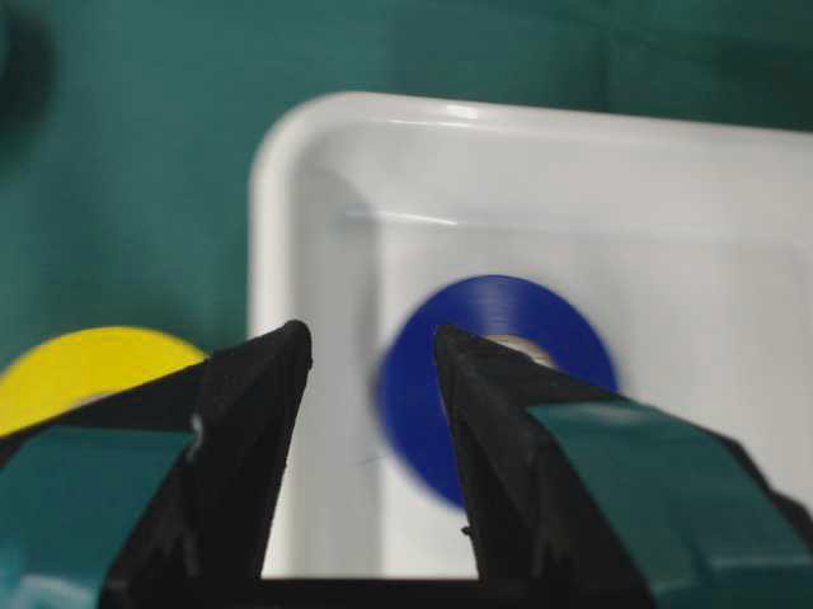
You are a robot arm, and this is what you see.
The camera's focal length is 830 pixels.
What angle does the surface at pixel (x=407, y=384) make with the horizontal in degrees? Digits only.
28
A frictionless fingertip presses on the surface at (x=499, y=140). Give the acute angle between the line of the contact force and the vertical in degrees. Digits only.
73
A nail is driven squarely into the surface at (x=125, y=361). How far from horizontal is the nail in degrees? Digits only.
89
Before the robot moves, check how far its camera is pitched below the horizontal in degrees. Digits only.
73
